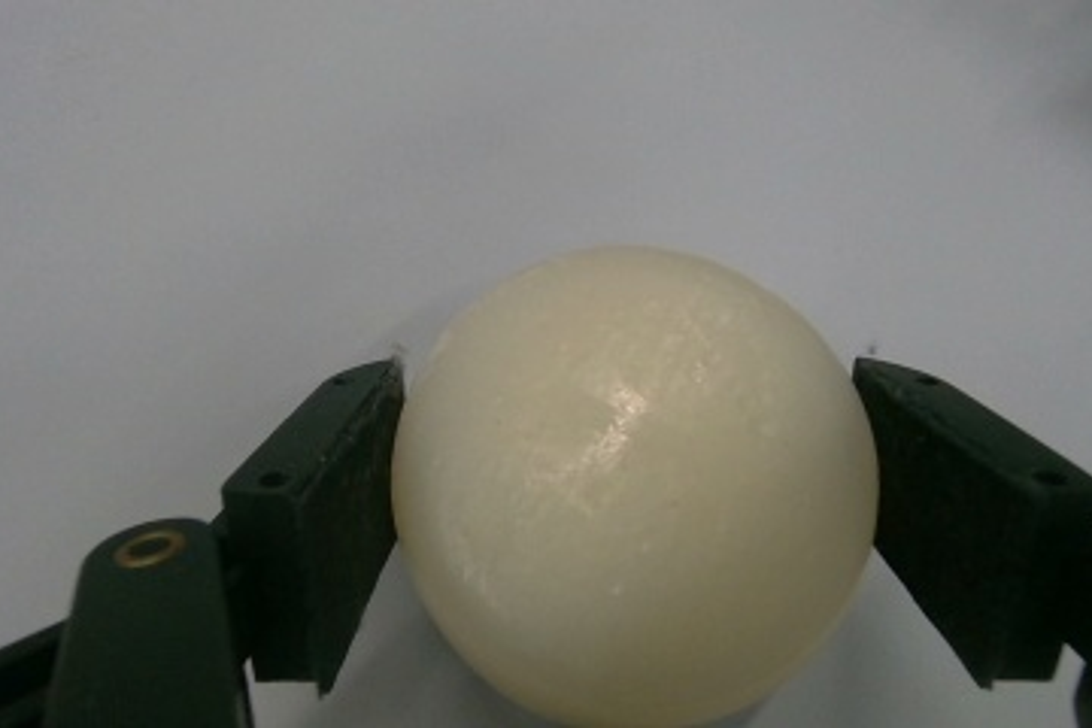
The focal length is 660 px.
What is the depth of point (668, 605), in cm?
7.0
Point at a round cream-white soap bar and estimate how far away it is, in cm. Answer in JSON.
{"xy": [635, 489], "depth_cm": 7.2}
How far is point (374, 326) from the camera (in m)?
0.130
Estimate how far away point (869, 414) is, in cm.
9.2
